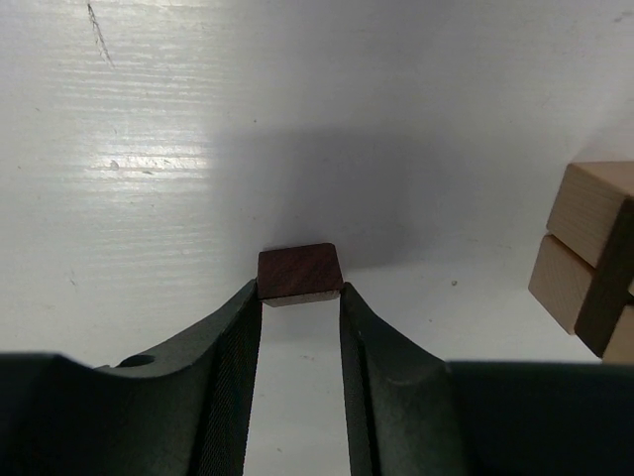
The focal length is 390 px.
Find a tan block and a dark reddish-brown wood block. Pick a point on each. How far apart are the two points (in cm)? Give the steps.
Tan block: at (562, 277), depth: about 15.5 cm
Dark reddish-brown wood block: at (298, 275), depth: about 13.9 cm
Gap across the image: about 10.6 cm
Depth gap = 15.5 - 13.9 = 1.6 cm
Total distance = sqrt(gap across the image^2 + depth gap^2) = sqrt(10.6^2 + 1.6^2) = 10.7 cm
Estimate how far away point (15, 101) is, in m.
0.117
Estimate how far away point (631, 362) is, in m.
0.124
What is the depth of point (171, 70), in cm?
11.7
